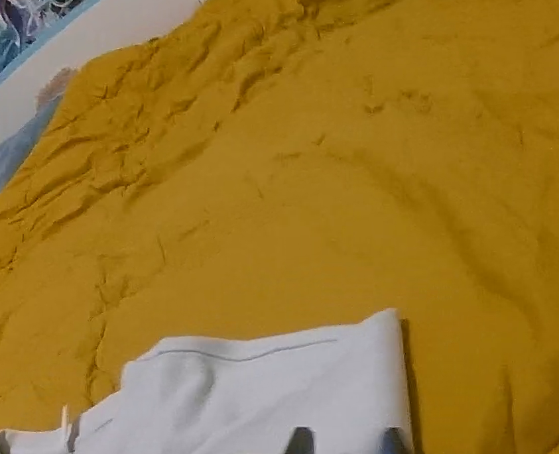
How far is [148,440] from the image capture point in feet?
0.815

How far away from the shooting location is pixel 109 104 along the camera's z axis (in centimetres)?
124.0

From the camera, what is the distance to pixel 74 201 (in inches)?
37.60

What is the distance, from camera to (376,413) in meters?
0.158

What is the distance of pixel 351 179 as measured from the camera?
1.122 ft

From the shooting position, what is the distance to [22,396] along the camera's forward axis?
1.351 ft

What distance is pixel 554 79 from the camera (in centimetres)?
32.1

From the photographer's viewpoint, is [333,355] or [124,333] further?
[124,333]

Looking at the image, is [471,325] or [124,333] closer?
[471,325]

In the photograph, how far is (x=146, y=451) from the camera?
0.243 m

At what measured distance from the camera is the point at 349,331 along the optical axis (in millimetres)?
225

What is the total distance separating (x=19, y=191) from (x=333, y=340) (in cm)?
116.3

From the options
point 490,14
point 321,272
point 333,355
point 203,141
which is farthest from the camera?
point 203,141

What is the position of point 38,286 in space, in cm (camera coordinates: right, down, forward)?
(-35.5, 7.1, 66.6)

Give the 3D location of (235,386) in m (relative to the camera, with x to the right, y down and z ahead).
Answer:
(-0.023, 0.080, 0.245)

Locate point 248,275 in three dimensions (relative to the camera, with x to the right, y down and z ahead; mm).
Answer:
(-20, 31, 325)

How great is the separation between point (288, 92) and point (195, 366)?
46.5 centimetres

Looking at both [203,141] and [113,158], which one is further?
[113,158]

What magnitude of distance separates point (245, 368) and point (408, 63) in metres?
0.389

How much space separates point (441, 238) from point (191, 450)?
163 mm

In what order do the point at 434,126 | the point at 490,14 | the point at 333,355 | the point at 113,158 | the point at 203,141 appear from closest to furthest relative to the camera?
the point at 333,355
the point at 434,126
the point at 490,14
the point at 203,141
the point at 113,158

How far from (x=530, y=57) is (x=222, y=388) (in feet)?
1.176

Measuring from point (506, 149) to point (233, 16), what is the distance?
1060 millimetres
